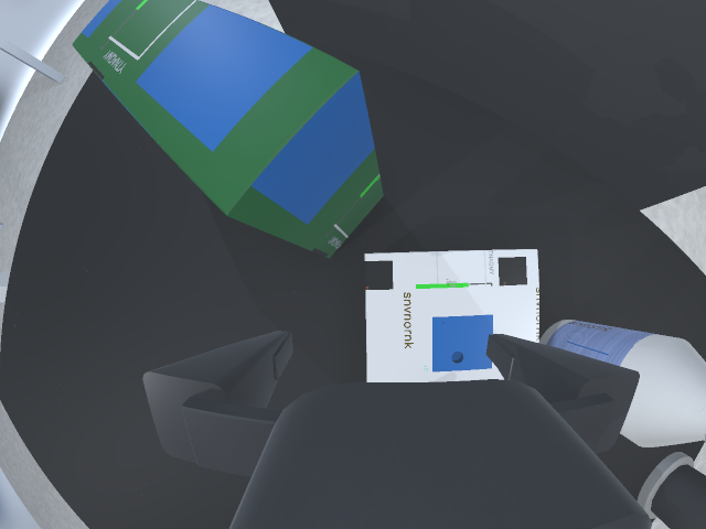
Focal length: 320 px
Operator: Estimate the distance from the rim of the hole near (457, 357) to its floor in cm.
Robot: 0.9 cm
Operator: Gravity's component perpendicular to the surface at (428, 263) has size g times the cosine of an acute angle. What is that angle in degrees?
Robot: 0 degrees
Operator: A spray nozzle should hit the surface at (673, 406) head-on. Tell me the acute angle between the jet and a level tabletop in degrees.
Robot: 26 degrees
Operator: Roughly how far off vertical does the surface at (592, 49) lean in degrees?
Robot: 0 degrees
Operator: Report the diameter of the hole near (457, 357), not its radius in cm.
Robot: 0.8 cm
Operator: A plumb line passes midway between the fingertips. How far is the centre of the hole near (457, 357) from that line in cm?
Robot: 4.7 cm
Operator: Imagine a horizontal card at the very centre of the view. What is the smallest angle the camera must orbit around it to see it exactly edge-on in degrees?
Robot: 81 degrees
